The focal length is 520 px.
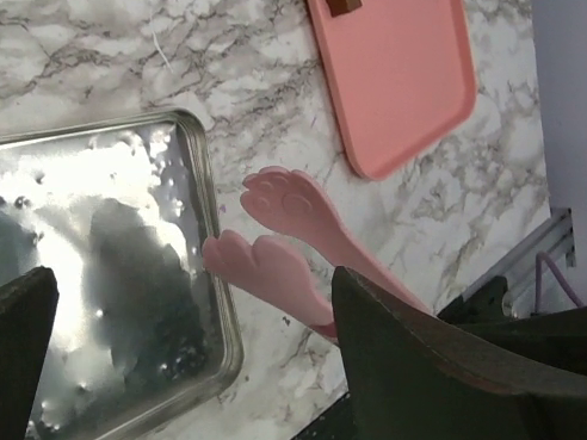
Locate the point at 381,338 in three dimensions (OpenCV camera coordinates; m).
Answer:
(0.018, 0.024, 0.111)

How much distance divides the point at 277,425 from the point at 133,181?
0.726 feet

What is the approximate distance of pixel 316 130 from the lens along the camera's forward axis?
413mm

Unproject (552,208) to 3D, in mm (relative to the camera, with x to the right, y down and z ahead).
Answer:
(363, -18, 791)

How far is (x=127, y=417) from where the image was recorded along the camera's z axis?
11.81 inches

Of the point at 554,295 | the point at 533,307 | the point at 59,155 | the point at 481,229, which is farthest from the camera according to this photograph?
the point at 554,295

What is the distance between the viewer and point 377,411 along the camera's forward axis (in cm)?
11.3

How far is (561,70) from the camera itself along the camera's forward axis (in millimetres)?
732

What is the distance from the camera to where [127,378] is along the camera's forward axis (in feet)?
0.98

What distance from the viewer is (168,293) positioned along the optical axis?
0.32 m

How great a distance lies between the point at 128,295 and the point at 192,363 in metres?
0.07

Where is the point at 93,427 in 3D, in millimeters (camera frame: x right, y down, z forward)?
(-114, 119, 284)

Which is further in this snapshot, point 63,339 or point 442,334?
point 63,339

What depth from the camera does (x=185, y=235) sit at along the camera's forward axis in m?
0.32

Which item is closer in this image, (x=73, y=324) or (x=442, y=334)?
(x=442, y=334)

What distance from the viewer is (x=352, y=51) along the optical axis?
436mm

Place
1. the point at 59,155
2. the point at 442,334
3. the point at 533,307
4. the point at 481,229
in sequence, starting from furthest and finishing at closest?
the point at 533,307 → the point at 481,229 → the point at 59,155 → the point at 442,334

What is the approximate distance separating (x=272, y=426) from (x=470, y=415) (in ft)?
1.14

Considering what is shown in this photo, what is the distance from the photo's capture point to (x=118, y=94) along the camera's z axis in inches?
11.30

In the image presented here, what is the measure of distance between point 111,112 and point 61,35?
0.05 metres

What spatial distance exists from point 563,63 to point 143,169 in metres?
0.64

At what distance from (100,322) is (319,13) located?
0.884 feet

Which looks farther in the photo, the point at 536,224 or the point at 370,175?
the point at 536,224
